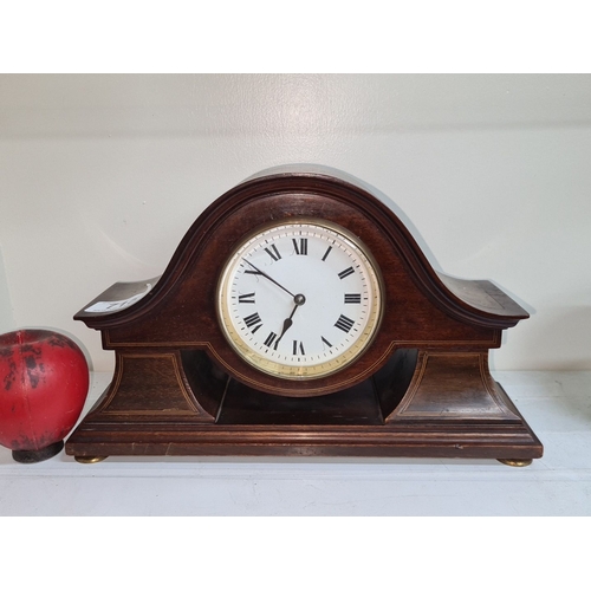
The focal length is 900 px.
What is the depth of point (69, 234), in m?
0.72
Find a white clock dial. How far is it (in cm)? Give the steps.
Position in the image: (300, 299)
Opposite edges: (219, 318), (380, 281)
Apparent size = √((380 − 219)² + (318 − 281)²) = 165 px
Real size ≈ 10.7 cm
Distance = focal length × real size / apparent size = 900 × 10.7 / 165 = 58.4 cm
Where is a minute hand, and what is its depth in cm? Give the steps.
Position in the image: (270, 278)
Opposite edges: (244, 259), (294, 297)
Apparent size = √((294 − 244)² + (297 − 259)²) = 63 px
Real size ≈ 4.1 cm
Distance = focal length × real size / apparent size = 900 × 4.1 / 63 = 58.6 cm
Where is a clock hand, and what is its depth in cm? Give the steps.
Position in the image: (290, 319)
Opposite edges: (274, 349), (302, 294)
Apparent size = √((302 − 274)² + (349 − 294)²) = 62 px
Real size ≈ 3.9 cm
Distance = focal length × real size / apparent size = 900 × 3.9 / 62 = 56.6 cm
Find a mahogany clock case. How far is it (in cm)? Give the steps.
Position in the image: (322, 411)
Opposite edges: (105, 348), (499, 344)
Apparent size = √((499 − 105)² + (348 − 344)²) = 394 px
Real size ≈ 25.9 cm
Distance = focal length × real size / apparent size = 900 × 25.9 / 394 = 59.2 cm
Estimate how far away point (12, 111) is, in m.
0.69
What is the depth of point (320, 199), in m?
0.57
